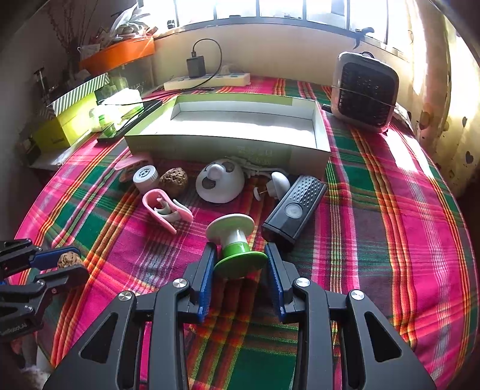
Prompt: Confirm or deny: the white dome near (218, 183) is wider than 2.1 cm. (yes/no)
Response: yes

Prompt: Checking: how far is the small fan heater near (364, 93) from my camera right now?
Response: 20.7 cm

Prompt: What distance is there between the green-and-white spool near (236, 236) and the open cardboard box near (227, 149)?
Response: 9.8 cm

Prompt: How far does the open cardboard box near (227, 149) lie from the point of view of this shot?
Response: 17.7 cm

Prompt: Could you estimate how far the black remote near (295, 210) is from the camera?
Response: 12.8 cm

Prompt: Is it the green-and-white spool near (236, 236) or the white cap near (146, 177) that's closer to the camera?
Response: the green-and-white spool

